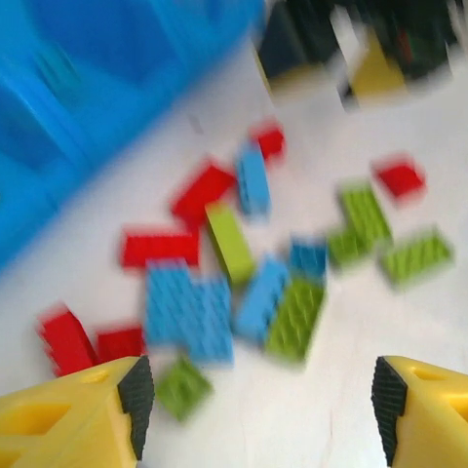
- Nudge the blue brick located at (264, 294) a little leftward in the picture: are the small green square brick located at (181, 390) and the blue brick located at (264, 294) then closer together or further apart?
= closer together
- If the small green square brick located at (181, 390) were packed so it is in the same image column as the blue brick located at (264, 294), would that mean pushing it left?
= no
